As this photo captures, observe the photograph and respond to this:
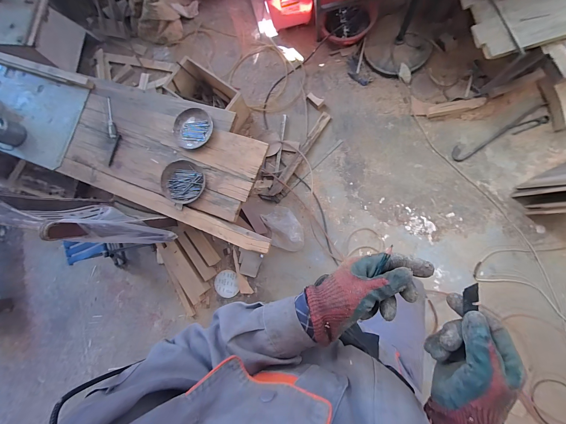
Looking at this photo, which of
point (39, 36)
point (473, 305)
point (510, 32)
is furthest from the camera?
point (39, 36)

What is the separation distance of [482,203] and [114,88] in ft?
6.61

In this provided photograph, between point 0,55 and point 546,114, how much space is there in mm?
2907

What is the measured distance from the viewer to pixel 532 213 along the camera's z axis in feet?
4.21

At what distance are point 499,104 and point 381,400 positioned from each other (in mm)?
1746

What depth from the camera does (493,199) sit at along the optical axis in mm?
1312

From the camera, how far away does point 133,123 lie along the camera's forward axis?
1.16m

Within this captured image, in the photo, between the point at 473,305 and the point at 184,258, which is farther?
the point at 184,258

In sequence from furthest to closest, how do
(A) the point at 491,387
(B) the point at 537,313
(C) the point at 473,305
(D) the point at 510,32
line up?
(B) the point at 537,313, (D) the point at 510,32, (C) the point at 473,305, (A) the point at 491,387

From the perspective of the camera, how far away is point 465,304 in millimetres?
298

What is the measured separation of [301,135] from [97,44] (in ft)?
5.36

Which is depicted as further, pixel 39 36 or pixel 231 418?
pixel 39 36

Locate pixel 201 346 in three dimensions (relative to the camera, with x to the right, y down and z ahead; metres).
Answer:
(-0.115, 0.190, 0.342)

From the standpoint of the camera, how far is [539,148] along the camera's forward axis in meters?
1.30

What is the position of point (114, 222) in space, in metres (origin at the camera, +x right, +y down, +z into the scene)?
(-0.587, 0.038, 0.844)

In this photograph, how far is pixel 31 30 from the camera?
1.38 meters

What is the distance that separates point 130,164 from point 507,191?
1.94 meters

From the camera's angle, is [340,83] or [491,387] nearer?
[491,387]

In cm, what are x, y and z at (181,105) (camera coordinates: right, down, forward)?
(-48.1, -50.5, 115.0)

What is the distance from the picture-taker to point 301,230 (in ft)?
4.68

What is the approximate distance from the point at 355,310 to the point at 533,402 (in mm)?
1666

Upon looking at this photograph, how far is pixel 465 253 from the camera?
1.32m

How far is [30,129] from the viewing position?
120.5cm
